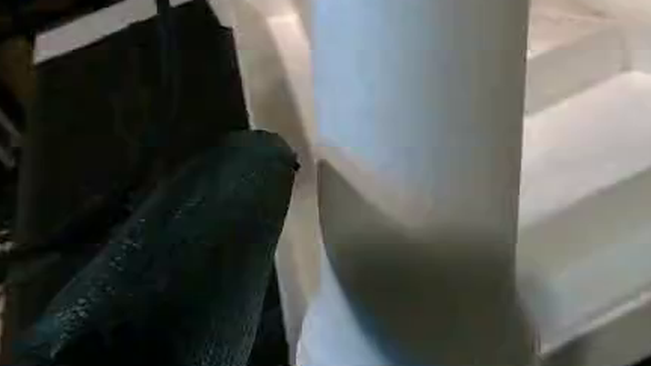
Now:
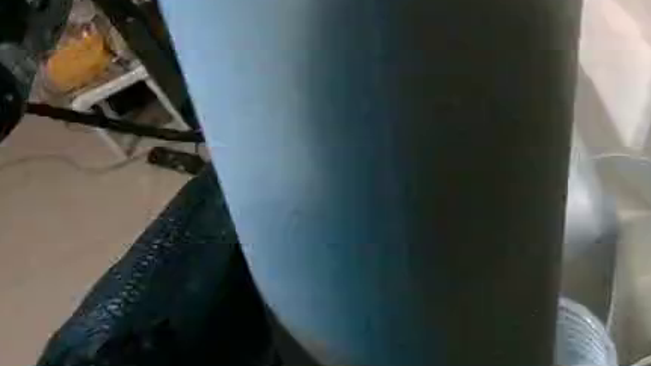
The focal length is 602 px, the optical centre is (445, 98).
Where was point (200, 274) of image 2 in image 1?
on the gripper
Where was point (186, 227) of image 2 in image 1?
on the gripper
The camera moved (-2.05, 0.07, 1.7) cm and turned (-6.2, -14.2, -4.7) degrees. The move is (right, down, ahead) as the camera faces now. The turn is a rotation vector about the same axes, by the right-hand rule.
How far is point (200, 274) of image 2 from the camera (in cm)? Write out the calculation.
In image 1: it moves with the camera, so can't triangulate
Estimated depth ≈ 6.7 cm
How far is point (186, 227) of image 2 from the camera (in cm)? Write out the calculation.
In image 1: it moves with the camera, so can't triangulate
Estimated depth ≈ 7.1 cm
